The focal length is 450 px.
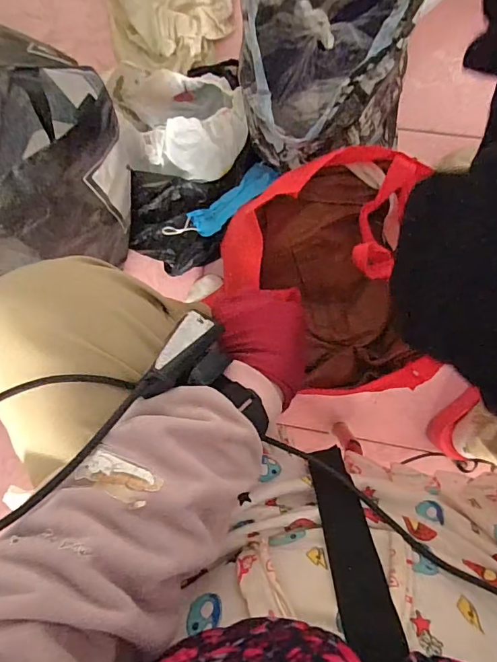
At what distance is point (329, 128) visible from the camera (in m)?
0.422

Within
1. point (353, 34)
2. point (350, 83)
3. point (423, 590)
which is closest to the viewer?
point (423, 590)

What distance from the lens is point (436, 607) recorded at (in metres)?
0.270

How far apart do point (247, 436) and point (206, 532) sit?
59mm

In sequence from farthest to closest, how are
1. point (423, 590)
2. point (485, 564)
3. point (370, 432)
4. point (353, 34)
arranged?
point (370, 432)
point (353, 34)
point (485, 564)
point (423, 590)

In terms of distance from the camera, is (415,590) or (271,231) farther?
(271,231)

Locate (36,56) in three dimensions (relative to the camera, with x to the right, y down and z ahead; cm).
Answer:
(-25.5, -32.9, 53.7)

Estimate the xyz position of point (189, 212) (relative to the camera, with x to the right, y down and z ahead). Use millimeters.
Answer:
(-95, -191, 718)

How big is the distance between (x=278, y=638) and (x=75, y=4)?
3.265ft

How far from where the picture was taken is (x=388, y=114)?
1.908 feet

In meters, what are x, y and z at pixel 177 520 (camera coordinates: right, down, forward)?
(-0.038, 0.100, 0.236)

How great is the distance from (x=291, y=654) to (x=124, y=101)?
780 mm

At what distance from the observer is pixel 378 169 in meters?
0.454

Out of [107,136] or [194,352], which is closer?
[194,352]

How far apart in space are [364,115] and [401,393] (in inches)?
16.29

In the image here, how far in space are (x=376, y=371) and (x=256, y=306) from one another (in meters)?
0.188

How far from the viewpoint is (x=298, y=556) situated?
11.60 inches

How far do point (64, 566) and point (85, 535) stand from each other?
0.015 metres

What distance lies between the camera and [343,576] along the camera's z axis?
0.276 m

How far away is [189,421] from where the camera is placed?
25.9 centimetres

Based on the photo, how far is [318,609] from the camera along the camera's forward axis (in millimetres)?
258

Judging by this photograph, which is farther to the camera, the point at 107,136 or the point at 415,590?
the point at 107,136

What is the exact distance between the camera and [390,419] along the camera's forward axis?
71.7cm
